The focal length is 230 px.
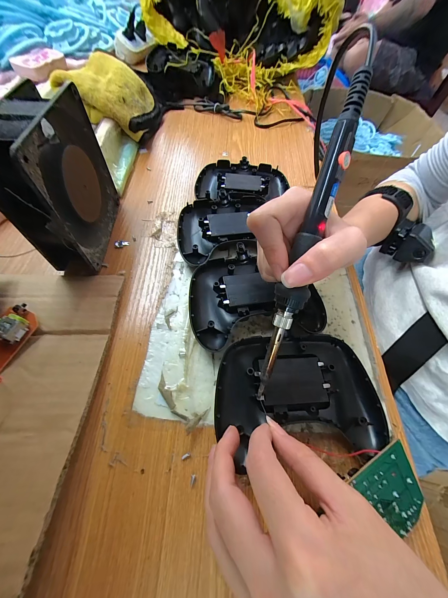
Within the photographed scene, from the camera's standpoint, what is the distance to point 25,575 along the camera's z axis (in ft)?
0.362

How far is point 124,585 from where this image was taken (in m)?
0.134

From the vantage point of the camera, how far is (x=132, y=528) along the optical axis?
0.478ft

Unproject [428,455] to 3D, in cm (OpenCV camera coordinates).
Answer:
(24.6, 18.7, 27.3)

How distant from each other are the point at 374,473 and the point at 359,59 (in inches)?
85.58

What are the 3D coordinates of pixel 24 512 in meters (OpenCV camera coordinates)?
(-0.109, 0.117, 0.124)

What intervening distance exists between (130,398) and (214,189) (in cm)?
27.5

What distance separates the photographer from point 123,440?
16.9 cm

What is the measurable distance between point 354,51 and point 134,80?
1.767 meters

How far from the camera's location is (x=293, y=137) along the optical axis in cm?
41.0

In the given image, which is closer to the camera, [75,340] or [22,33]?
[75,340]

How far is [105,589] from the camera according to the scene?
0.433ft

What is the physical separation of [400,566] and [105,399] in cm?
19.0

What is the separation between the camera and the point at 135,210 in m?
0.294

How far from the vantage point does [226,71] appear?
18.39 inches

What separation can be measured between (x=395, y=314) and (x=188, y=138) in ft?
1.361

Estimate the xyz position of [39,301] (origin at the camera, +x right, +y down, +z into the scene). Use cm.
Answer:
(-17.3, 0.3, 21.3)

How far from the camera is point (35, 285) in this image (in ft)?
0.732

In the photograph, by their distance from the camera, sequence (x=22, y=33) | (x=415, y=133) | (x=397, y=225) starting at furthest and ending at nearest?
(x=415, y=133), (x=22, y=33), (x=397, y=225)

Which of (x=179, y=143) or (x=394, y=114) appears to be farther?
(x=394, y=114)

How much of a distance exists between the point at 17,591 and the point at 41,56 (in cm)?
70.2

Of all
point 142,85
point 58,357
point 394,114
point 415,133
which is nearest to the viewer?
point 58,357
